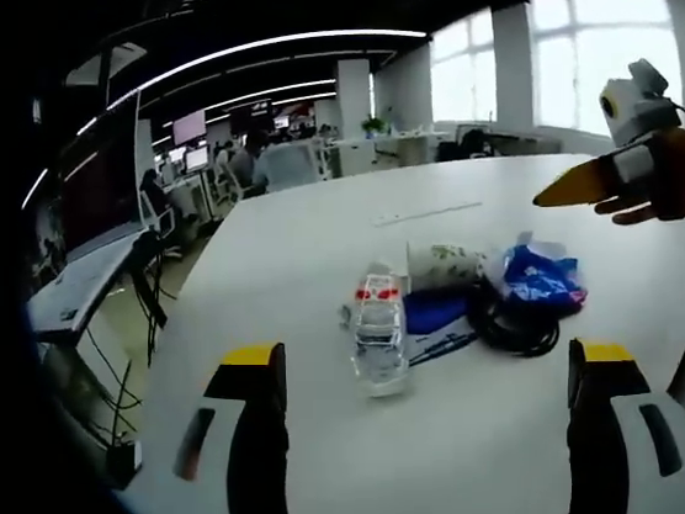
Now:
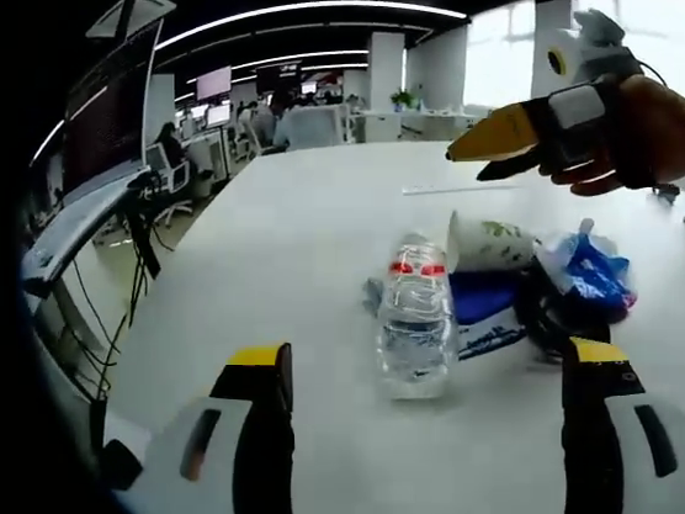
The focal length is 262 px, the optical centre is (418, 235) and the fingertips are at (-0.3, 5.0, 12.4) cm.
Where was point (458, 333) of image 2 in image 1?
[415, 341]
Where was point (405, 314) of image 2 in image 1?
[369, 330]
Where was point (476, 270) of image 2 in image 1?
[429, 288]
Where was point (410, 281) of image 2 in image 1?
[370, 304]
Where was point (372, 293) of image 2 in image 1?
[346, 316]
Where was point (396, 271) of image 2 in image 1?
[359, 298]
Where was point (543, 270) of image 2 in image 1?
[489, 282]
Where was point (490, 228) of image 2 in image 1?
[437, 252]
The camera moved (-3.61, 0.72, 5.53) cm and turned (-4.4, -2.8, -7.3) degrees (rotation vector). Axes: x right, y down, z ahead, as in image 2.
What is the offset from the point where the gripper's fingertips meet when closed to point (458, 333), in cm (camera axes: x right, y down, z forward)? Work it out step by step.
In image 1: (415, 341)
Lens distortion: too large to triangulate
Depth by eye ≈ 21.0 cm
Right of the camera ≈ 3.5 cm
Down from the camera ≈ 8.4 cm
From the fingertips = (right, down, depth) − fingertips = (3.5, 8.4, 21.0) − (-0.3, 5.0, 12.4) = (3.8, 3.4, 8.6) cm
Would the fingertips close on that exact spot? no
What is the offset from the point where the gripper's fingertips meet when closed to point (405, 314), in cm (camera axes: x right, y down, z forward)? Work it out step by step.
In image 1: (369, 330)
Lens distortion: too large to triangulate
Depth by eye ≈ 17.9 cm
Right of the camera ≈ -0.9 cm
Down from the camera ≈ 5.6 cm
From the fingertips = (right, down, depth) − fingertips = (-0.9, 5.6, 17.9) − (-0.3, 5.0, 12.4) = (-0.6, 0.6, 5.5) cm
Would the fingertips close on that exact spot? no
